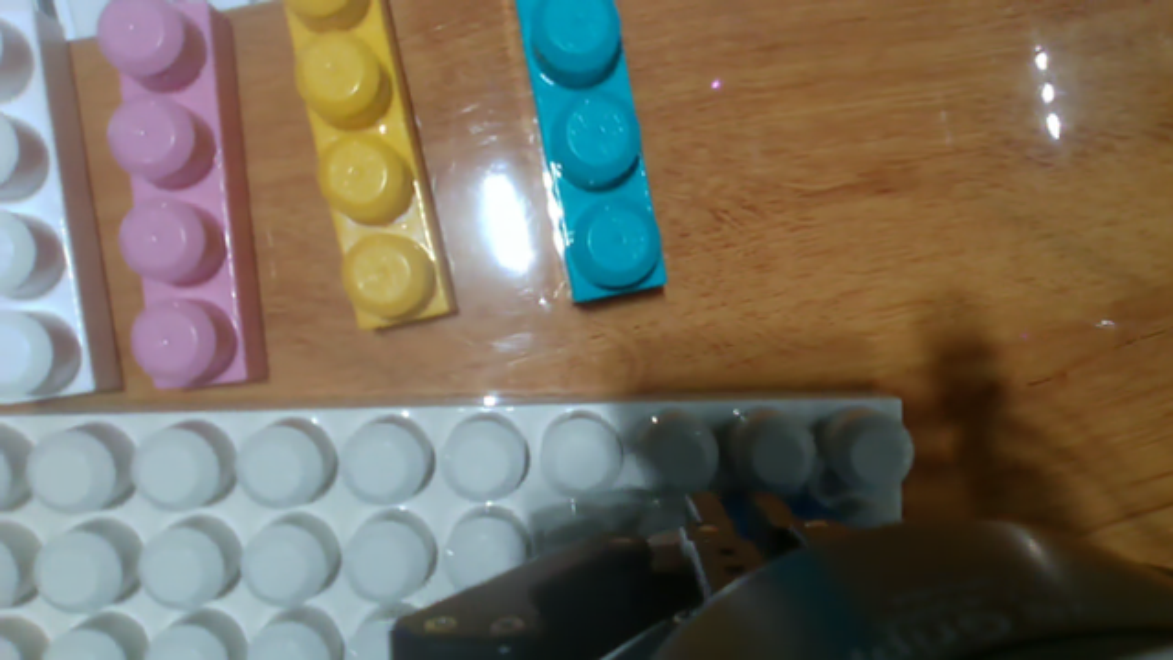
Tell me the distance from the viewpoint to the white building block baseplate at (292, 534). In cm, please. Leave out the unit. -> 26.5
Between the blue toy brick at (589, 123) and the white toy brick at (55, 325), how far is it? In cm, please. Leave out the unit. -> 18.4
